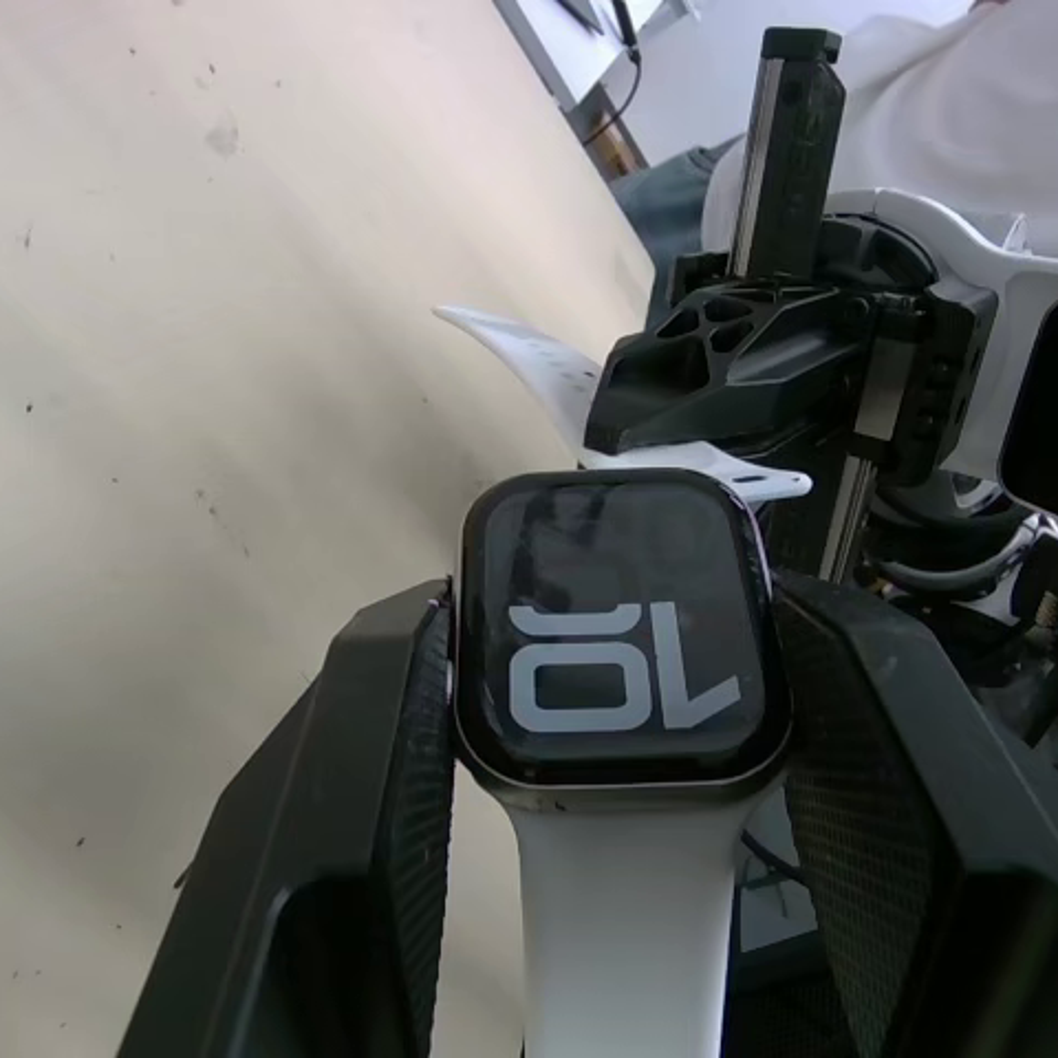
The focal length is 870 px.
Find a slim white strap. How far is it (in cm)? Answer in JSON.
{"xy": [624, 891], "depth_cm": 9.0}
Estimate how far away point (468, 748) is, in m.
0.084
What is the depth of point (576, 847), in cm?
8.9
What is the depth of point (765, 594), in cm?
9.3
